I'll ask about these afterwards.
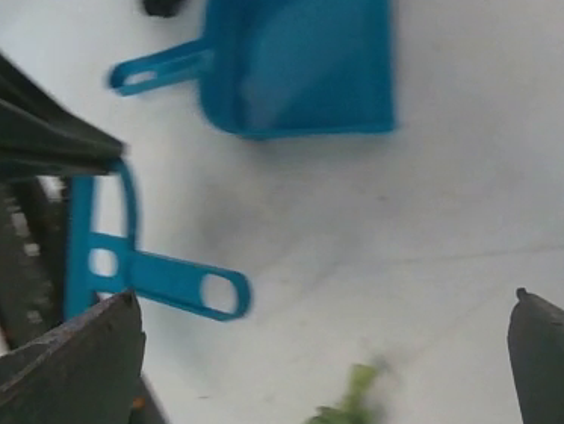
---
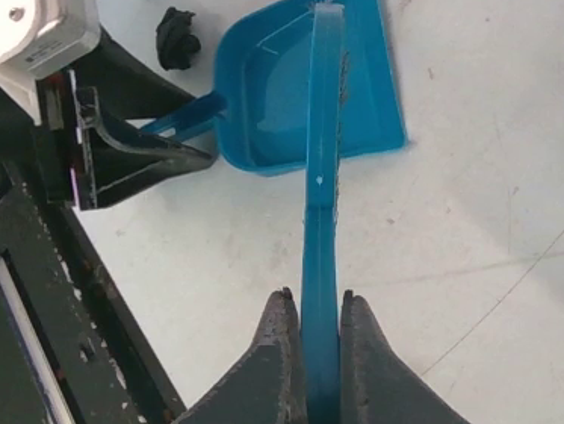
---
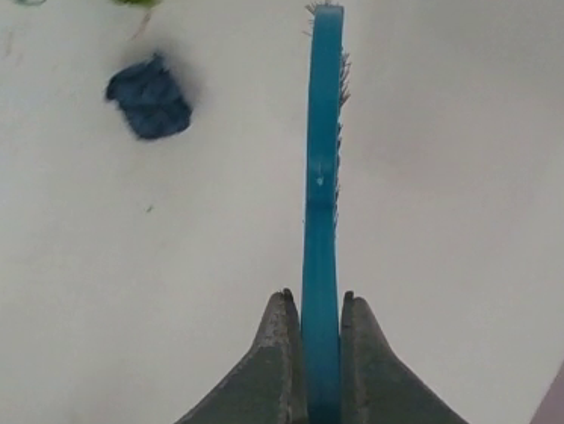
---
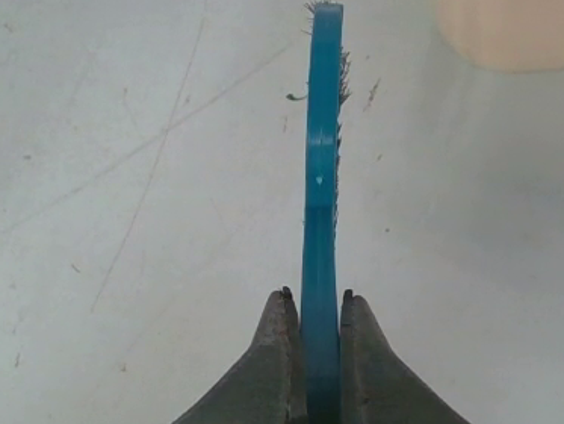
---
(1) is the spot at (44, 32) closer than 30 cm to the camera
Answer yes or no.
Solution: No.
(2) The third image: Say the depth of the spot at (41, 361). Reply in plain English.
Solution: I'd estimate 30.6 cm.
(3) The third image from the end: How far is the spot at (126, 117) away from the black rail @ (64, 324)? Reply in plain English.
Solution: Somewhere around 15.6 cm.
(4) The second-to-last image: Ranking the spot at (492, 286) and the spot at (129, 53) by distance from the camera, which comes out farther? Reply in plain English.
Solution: The spot at (492, 286) sits farther back.
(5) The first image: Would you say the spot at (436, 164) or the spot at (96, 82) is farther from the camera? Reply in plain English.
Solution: That would be the spot at (96, 82).
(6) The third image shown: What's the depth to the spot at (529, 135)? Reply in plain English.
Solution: About 35.2 cm.
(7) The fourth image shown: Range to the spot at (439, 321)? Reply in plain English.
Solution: 34.9 cm.
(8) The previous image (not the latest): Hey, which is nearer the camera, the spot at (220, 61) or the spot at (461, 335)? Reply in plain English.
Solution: The closer one is the spot at (220, 61).
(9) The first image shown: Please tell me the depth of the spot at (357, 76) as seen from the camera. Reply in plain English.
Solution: 36.9 cm.
